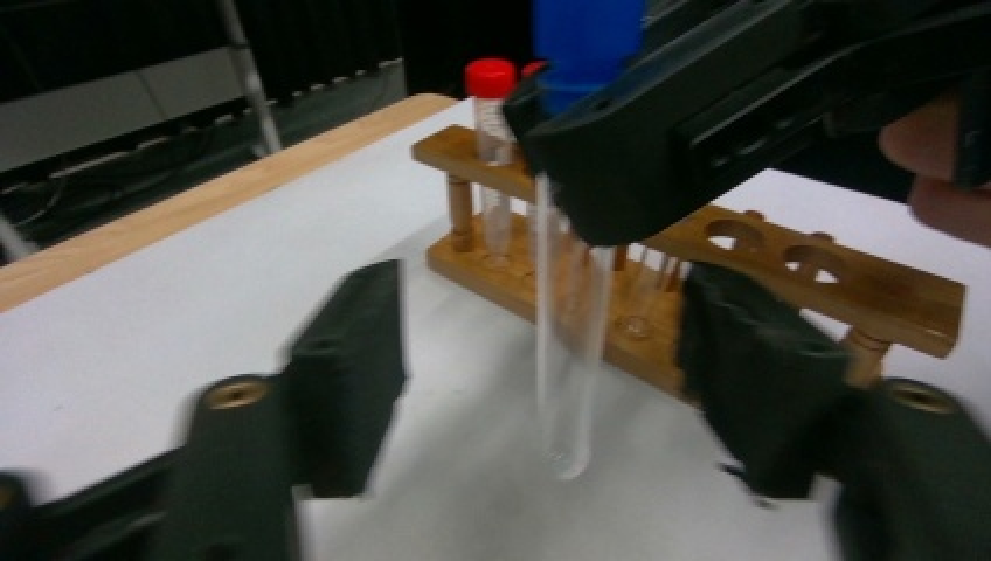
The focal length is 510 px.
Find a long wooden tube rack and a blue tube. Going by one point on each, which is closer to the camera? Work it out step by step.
Long wooden tube rack: pixel (896, 302), depth ~ 17.0 cm
Blue tube: pixel (587, 29), depth ~ 7.4 cm
Comparison: 7.4 < 17.0
Answer: blue tube
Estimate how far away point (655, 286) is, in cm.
28.5
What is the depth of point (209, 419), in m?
0.06
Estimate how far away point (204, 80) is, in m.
1.54
